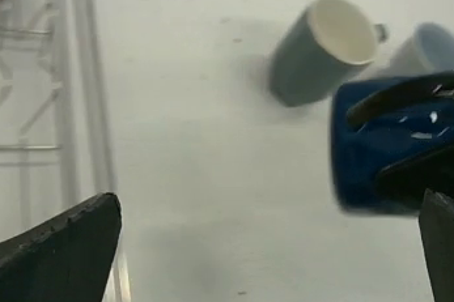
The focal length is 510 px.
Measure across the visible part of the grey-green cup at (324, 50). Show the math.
True size ≈ 12.6 cm
Opposite edges: (282, 102), (360, 9)
Size in pixels = √((360 - 282)² + (102 - 9)²) = 121 px
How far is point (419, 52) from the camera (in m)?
0.567
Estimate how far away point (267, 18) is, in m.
0.605
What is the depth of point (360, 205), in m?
0.285
